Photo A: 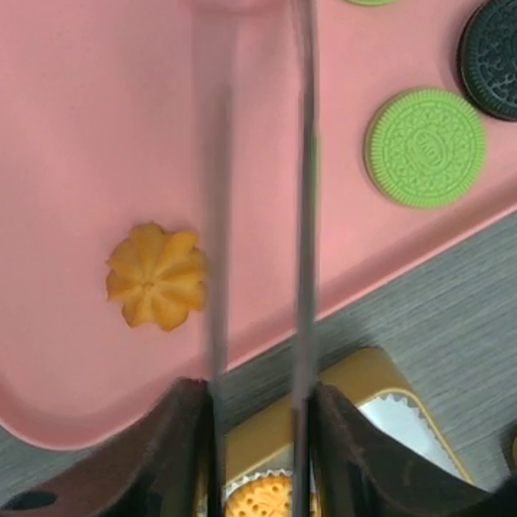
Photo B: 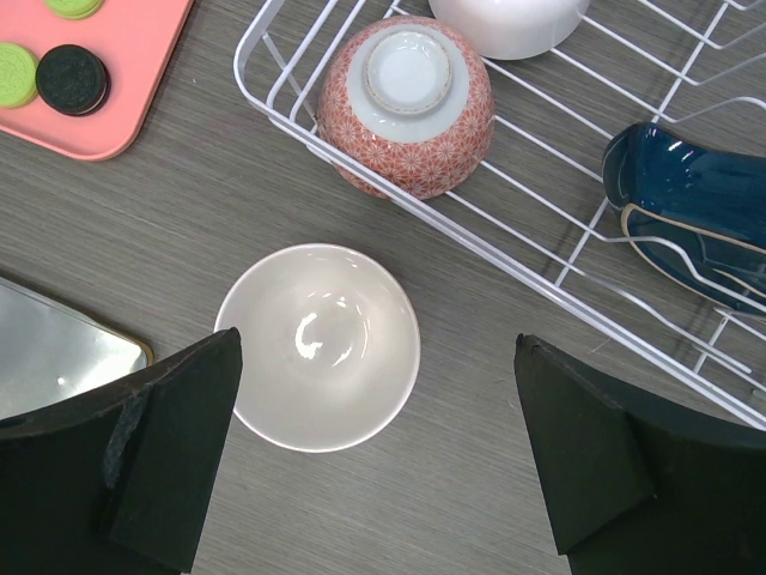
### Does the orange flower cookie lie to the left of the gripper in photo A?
yes

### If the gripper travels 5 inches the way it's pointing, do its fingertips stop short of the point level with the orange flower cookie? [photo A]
no

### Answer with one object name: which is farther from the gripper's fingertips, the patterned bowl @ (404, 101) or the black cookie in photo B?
black cookie

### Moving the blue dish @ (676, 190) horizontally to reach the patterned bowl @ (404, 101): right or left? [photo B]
left

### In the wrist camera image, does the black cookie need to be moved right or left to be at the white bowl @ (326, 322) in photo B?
right

